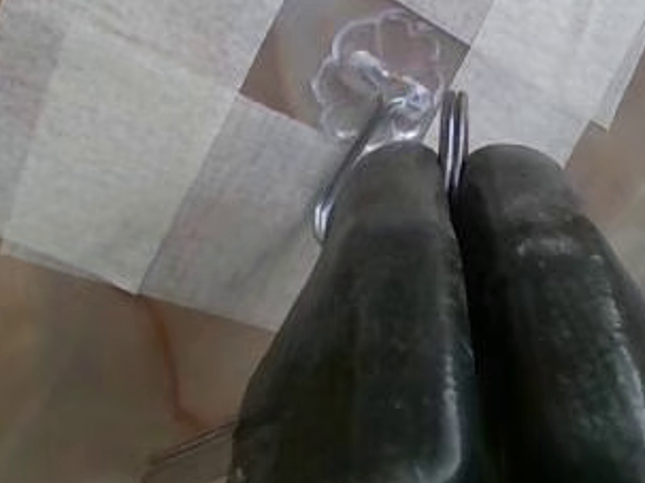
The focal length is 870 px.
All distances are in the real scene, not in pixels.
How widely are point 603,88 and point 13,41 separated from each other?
9.8 centimetres

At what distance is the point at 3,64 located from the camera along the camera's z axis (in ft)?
0.34

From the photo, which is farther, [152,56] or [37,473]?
[37,473]

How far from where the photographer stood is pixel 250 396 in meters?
0.07

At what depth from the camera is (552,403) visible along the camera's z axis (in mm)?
60

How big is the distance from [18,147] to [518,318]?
0.236 feet

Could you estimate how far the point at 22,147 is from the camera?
0.362 feet

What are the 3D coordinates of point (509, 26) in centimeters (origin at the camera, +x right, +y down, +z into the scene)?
(3.0, -3.5, 13.4)

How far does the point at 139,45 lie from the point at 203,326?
45 millimetres

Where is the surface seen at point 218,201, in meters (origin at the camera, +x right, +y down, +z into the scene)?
(-0.015, -0.006, 0.126)

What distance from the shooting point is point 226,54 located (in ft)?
0.38

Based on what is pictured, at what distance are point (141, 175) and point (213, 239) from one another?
1.6 cm

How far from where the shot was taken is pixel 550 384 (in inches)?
2.38

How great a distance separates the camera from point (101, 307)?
0.411ft

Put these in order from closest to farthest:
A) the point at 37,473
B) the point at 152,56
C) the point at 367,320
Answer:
the point at 367,320 → the point at 152,56 → the point at 37,473

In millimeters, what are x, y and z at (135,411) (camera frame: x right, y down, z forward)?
(-28, 25, 136)

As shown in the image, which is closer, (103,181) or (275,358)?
(275,358)

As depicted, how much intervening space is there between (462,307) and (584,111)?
0.09 metres

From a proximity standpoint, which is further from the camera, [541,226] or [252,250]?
[252,250]

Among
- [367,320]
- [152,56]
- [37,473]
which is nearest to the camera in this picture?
[367,320]

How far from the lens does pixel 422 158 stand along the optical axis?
10.5 cm

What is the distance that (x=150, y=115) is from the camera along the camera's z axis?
0.12 metres

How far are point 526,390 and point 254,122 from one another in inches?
2.80
